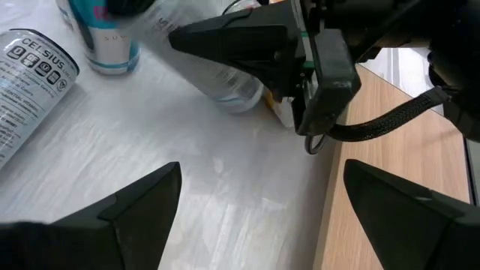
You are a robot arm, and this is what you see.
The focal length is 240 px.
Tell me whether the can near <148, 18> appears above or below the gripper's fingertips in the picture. The can near <148, 18> appears above the gripper's fingertips in the picture.
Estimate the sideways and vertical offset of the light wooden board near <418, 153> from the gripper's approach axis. The in-plane displacement from the gripper axis to the light wooden board near <418, 153> amounts to 21.6 cm to the right and 7.4 cm down.
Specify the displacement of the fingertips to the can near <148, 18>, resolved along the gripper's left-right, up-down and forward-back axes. Head 6.9 cm to the left, 7.1 cm up and 7.6 cm forward.
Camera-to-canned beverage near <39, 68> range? That's 18.1 cm.
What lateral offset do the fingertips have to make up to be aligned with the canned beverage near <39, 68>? Roughly 16.0 cm to the left.
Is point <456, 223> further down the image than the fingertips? Yes.
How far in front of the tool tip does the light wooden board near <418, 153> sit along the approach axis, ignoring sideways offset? Roughly 18.2 cm.
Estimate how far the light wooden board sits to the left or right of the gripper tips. From here, 21.6 cm to the right.
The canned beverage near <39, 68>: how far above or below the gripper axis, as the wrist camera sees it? 3.8 cm up.
